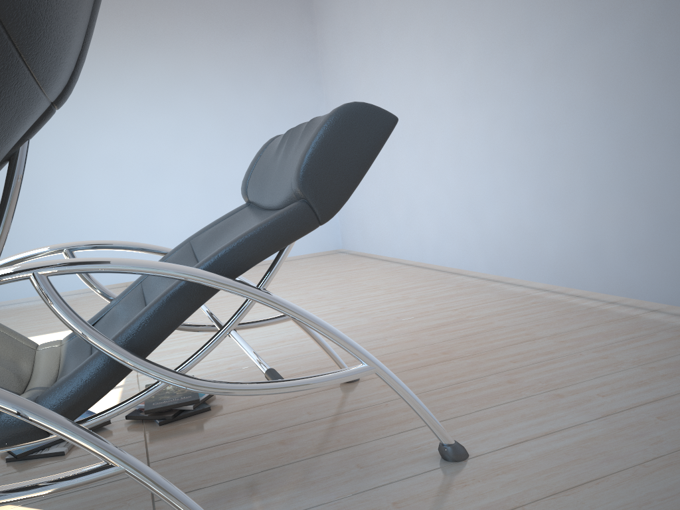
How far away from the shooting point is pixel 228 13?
601 centimetres

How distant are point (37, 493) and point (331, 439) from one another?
0.92 meters

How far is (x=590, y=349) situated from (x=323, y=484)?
4.37 ft

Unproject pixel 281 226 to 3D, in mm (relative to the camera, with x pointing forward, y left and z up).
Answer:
(1392, 139, 68)

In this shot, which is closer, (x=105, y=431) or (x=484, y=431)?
(x=484, y=431)

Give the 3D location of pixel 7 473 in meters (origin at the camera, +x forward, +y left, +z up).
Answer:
(1.80, 1.02, -0.67)

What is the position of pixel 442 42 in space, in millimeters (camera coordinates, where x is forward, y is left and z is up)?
(4109, -716, 1480)

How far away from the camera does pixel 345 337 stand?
4.70ft

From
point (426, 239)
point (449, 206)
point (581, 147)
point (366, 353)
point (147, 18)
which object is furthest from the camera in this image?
point (147, 18)

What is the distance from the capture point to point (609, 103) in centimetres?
284

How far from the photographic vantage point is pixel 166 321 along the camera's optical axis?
1.33 meters

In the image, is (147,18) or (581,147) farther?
(147,18)

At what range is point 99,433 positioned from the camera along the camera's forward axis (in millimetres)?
2039

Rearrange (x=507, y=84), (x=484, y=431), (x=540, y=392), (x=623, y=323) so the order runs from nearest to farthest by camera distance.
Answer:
(x=484, y=431)
(x=540, y=392)
(x=623, y=323)
(x=507, y=84)

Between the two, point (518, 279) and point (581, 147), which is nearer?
point (581, 147)

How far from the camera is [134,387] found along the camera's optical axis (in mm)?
2515

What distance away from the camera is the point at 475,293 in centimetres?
363

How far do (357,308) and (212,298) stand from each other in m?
1.45

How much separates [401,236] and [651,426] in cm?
361

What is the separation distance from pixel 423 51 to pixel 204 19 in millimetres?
2664

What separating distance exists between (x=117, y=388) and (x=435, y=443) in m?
1.49

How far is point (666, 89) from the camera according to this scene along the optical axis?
8.35 feet

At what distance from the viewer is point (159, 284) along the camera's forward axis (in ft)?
5.80
